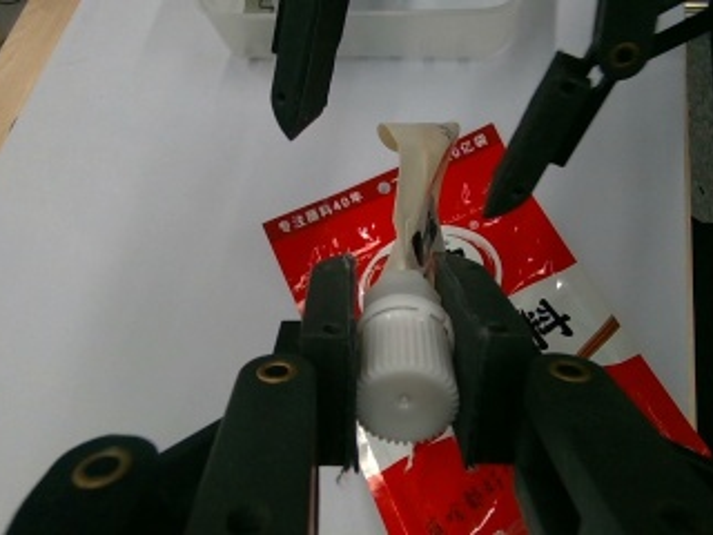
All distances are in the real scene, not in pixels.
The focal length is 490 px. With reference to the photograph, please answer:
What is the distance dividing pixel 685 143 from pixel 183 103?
345mm

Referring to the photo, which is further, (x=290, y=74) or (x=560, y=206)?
(x=560, y=206)

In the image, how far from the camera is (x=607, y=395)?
0.221ft

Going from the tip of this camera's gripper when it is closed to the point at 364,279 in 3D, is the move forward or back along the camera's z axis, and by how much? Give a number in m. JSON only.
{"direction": "forward", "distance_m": 0.178}

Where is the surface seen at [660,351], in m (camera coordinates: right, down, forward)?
(0.158, 0.044, 0.254)

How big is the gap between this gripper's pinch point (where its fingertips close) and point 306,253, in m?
0.187

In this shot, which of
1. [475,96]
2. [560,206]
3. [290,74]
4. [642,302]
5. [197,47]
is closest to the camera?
[290,74]

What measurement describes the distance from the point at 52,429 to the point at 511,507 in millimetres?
267

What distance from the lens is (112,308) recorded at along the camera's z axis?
1.032 ft

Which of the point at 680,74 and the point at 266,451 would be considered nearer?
the point at 266,451

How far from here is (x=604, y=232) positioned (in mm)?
281

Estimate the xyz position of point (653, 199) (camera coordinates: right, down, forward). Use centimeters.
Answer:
(17.3, -4.0, 28.4)

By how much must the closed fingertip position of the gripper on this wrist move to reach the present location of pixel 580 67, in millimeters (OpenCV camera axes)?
(49, -58, 9)

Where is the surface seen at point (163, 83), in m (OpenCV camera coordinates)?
(-0.154, -0.147, 0.381)

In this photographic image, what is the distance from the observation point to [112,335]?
0.307 m

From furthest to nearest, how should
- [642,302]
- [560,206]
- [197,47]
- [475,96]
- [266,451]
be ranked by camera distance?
[197,47]
[475,96]
[560,206]
[642,302]
[266,451]

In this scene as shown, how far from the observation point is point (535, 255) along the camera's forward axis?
28.1 centimetres

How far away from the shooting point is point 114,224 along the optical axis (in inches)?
13.33

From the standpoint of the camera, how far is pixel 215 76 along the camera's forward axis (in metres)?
0.375

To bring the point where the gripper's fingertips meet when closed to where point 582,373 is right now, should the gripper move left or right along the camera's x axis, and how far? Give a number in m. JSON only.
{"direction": "right", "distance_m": 0.027}

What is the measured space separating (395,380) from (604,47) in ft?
0.303

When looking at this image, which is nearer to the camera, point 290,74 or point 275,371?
point 275,371

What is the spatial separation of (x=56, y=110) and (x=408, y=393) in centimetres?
42.7

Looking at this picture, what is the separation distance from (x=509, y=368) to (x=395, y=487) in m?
0.187

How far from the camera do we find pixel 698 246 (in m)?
0.369

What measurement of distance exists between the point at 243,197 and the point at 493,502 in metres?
0.236

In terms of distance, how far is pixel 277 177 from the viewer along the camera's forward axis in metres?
0.332
